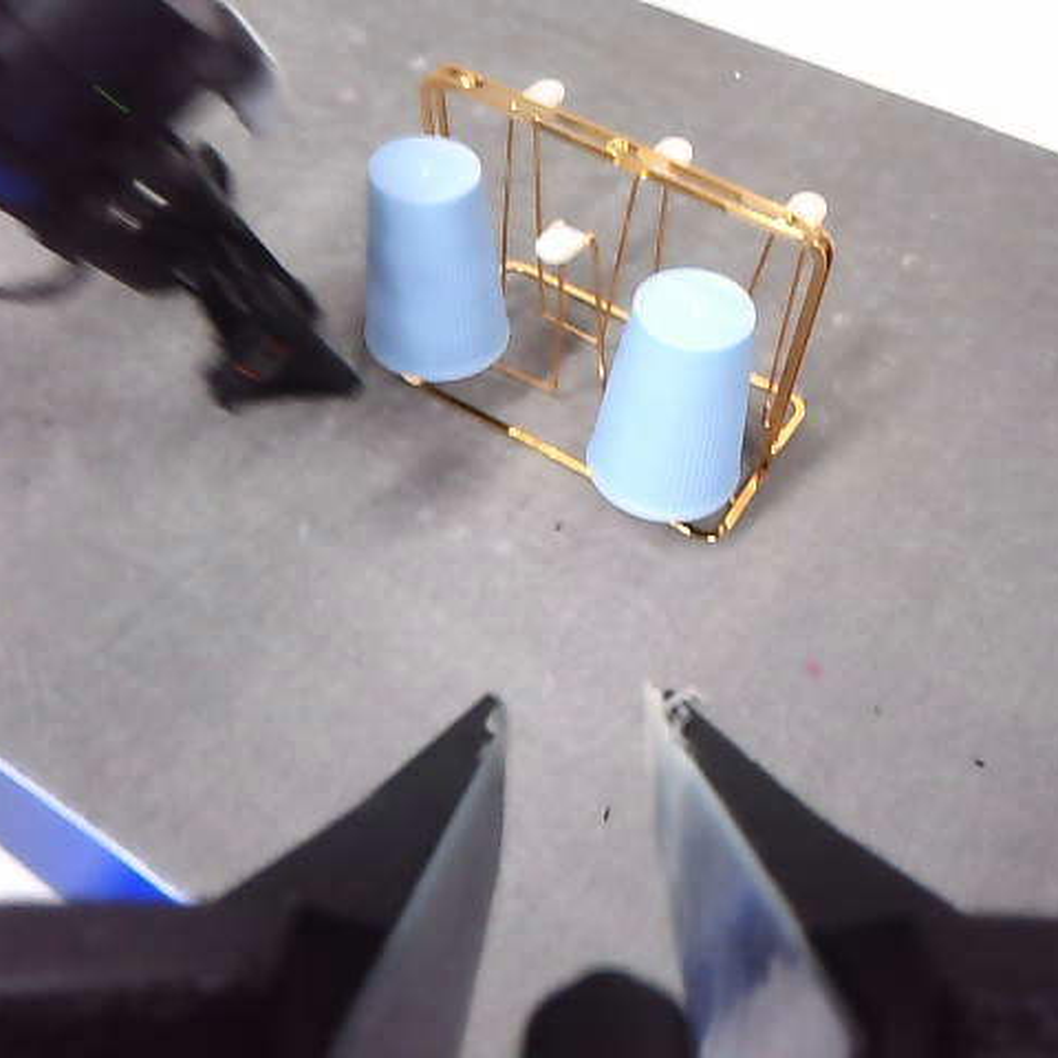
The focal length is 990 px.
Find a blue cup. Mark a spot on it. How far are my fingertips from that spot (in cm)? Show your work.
Where the fingertips would meet: pixel (594, 717), depth ≈ 13.4 cm
Blue cup: pixel (437, 320), depth ≈ 49.4 cm
Forward = object depth - fingertip depth = 49.4 - 13.4 = 36.0 cm
Right of the fingertips ≈ -7.8 cm
Down from the fingertips ≈ -12.8 cm
Distance = √(forward² + right² + down²) = √(36.0² + (-7.8)² + (-12.8)²) = 39.0 cm
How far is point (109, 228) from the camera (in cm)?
38.0
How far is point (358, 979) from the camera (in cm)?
6.8
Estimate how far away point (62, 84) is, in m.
0.339
